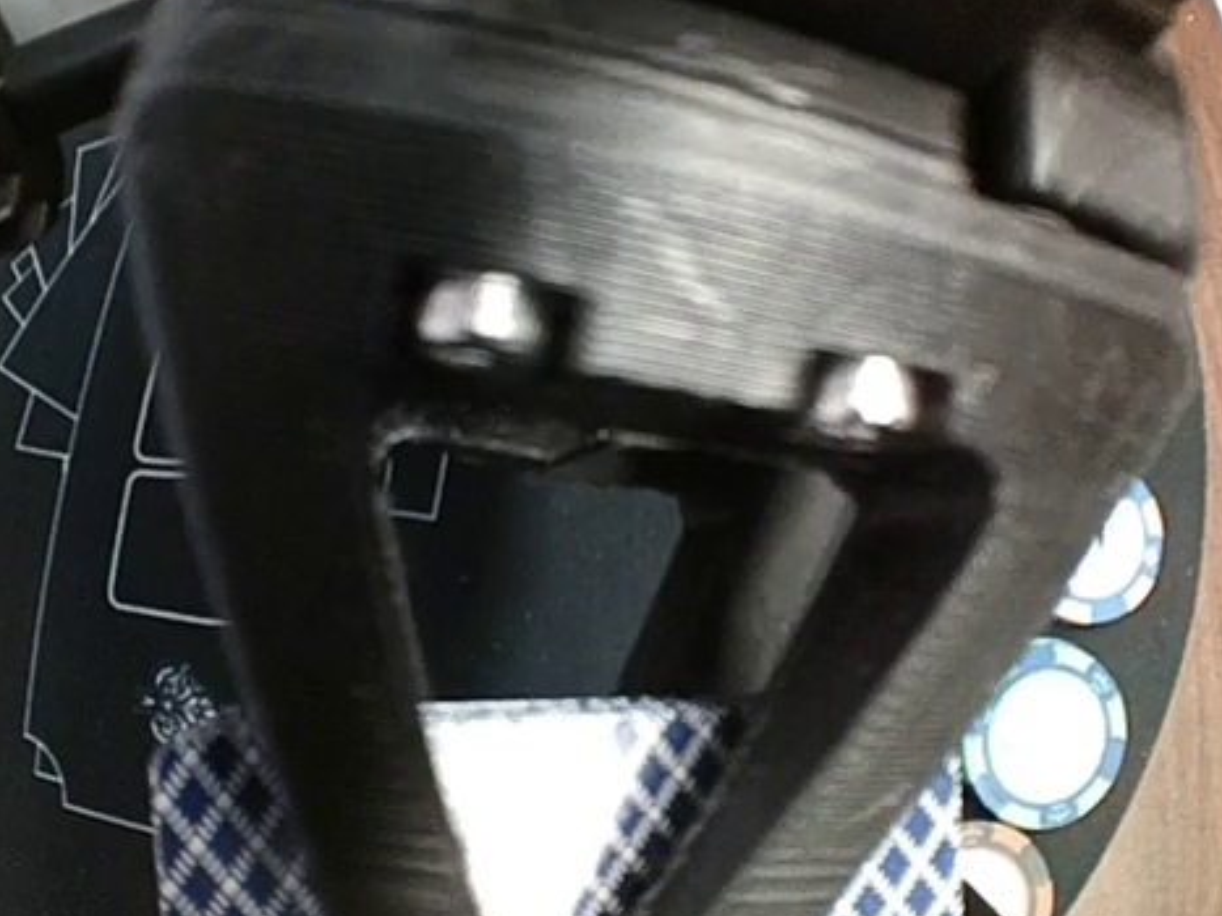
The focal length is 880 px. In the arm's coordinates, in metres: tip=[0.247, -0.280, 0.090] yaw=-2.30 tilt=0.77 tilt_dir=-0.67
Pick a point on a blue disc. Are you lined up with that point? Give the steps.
Blue disc: at (1050, 741)
Where the gripper would land if lowered straight down: (609, 870)
Gap right in the picture ≈ 0.089 m
Gap up in the picture ≈ 0.007 m
Picture right, in the arm's axes = (cos(yaw), sin(yaw)) = (cos(-2.30), sin(-2.30)) = (-0.666, -0.746)
Picture up, in the arm's axes = (-sin(yaw), cos(yaw)) = (0.746, -0.666)
Move = gap right × picture right + gap up × picture up = 0.089 × (-0.666, -0.746) + 0.007 × (0.746, -0.666) = (-0.054, -0.071) m
New position = tip + move = (0.247, -0.280) + (-0.054, -0.071) = (0.193, -0.351) m
Length of the move = √((-0.054)² + (-0.071)²) = 0.089 m
Lined up (within 0.02 m)? 0.089 ≥ 0.02, so no
